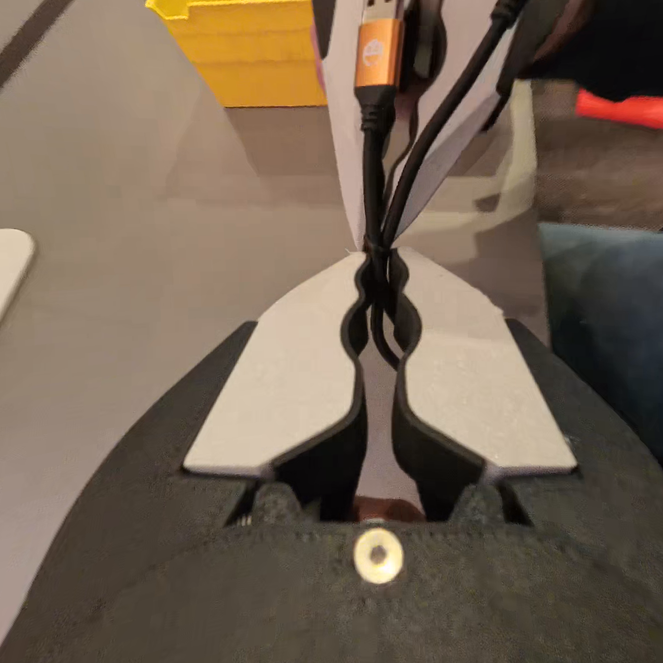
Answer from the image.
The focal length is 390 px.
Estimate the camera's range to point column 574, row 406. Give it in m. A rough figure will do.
0.07 meters.

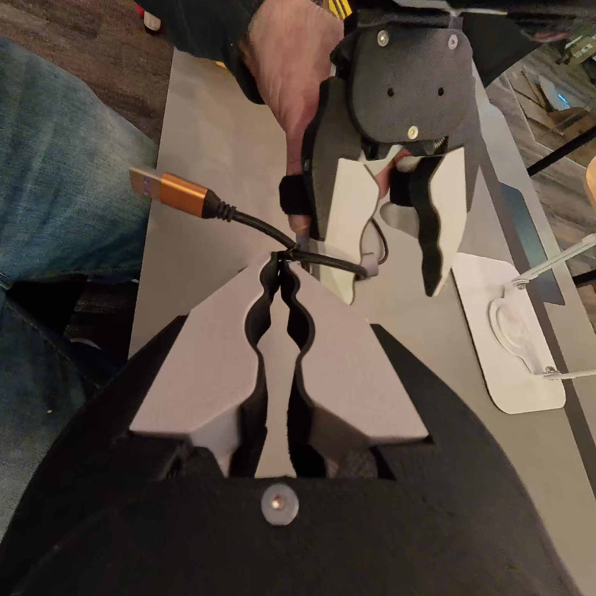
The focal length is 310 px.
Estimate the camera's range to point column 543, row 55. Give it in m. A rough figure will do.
4.13 meters.

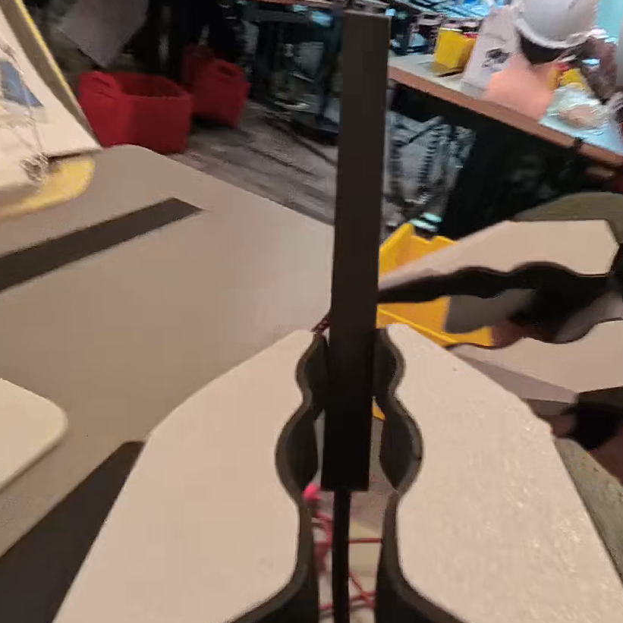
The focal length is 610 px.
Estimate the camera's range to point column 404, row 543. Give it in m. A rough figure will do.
0.07 meters.

